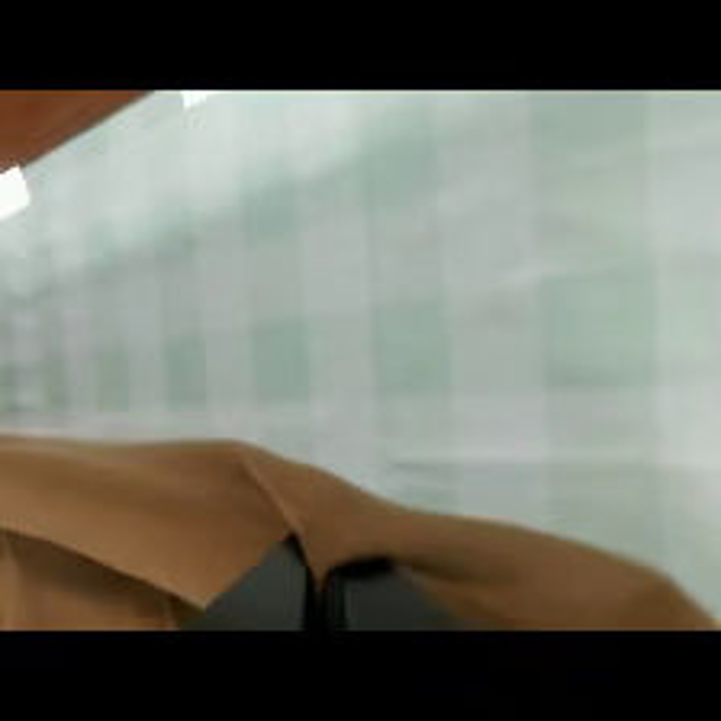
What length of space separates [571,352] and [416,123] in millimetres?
108

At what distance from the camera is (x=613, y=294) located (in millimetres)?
241

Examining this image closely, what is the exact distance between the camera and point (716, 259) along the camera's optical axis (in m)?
0.220

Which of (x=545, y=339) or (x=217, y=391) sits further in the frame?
(x=217, y=391)

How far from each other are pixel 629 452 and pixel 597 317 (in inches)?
1.81

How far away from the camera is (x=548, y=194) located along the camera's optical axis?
0.253 m

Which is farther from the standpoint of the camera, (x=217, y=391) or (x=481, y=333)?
(x=217, y=391)

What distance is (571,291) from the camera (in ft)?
0.824

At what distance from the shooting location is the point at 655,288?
232mm

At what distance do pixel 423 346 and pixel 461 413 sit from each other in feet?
0.104

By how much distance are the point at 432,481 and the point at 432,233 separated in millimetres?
99

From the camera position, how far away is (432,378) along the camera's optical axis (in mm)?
294

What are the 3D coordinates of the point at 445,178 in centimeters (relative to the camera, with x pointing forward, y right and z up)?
(28.0, 5.0, 8.4)

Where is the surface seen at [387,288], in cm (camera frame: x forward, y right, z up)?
(30.5, 3.1, 4.7)

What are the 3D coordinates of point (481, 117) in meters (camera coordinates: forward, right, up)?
(0.266, 0.061, 0.102)

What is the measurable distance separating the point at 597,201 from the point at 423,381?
0.308 feet

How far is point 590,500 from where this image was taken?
254mm

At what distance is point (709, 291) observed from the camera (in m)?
0.222

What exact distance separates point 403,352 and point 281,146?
115 mm

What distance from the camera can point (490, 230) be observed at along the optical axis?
10.60 inches
